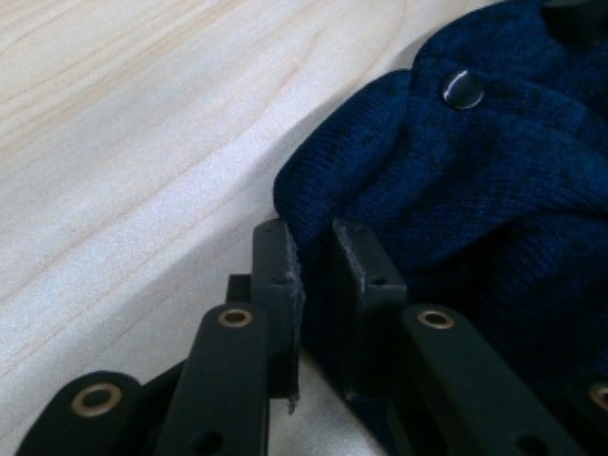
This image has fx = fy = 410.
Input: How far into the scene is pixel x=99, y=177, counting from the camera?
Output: Looks like 11.0 cm.
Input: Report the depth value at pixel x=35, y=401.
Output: I'd say 9.0 cm.
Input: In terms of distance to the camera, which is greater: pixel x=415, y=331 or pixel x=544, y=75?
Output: Pixel x=544, y=75 is the farther one.
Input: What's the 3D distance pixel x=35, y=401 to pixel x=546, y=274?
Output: Roughly 11.4 cm in a straight line.
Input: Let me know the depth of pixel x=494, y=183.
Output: It's 9.2 cm away.
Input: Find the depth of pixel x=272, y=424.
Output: Roughly 10.2 cm from the viewpoint.
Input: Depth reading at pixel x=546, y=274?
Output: Its depth is about 8.5 cm.
